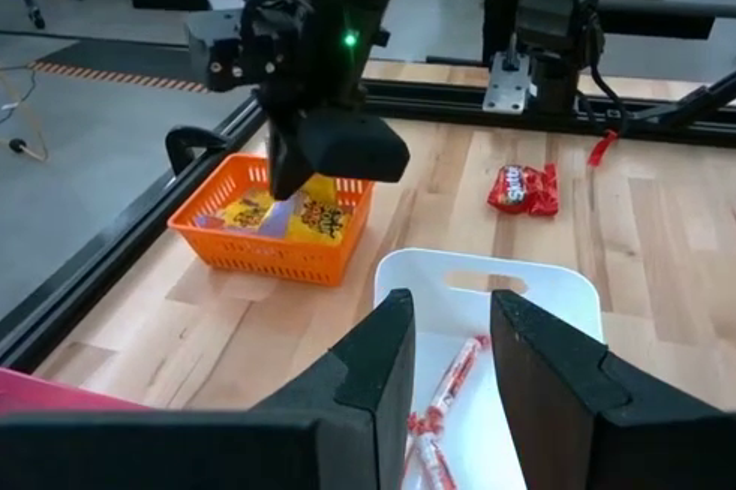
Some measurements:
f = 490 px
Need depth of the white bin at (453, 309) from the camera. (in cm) 34.6 centimeters
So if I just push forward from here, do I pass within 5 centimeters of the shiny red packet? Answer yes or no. no
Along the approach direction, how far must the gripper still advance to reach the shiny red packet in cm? 36.0 centimeters
